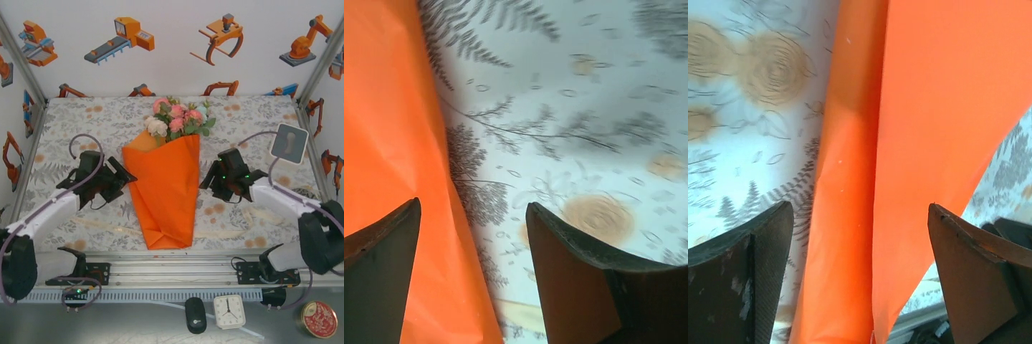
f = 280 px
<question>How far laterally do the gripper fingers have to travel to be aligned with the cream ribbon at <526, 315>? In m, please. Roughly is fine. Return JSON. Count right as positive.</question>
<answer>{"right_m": 0.05}</answer>
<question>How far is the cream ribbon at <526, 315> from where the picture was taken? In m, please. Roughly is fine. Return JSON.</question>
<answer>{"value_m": 0.25}</answer>
